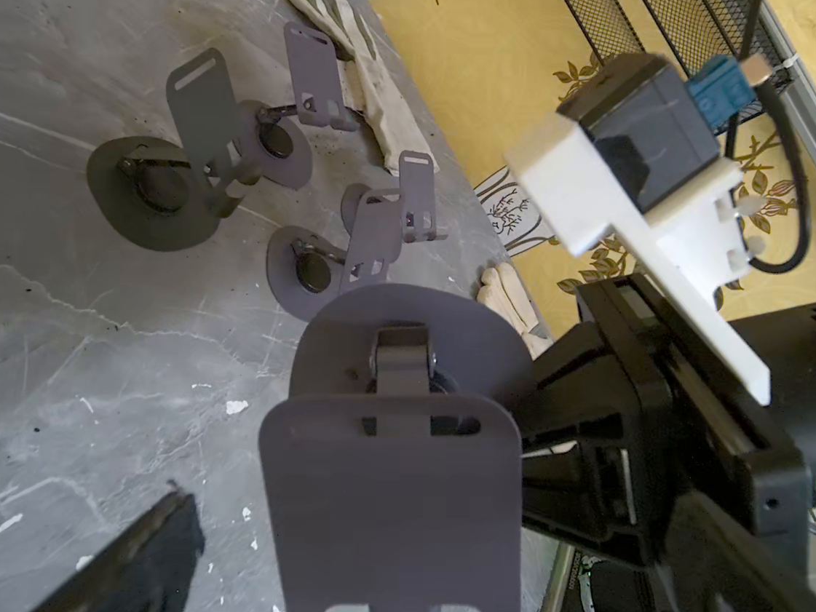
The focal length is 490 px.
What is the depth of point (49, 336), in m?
0.253
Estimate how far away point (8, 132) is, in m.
0.280
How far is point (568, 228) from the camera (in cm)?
12.7
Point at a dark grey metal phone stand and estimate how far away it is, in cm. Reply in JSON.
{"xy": [391, 437], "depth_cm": 11.1}
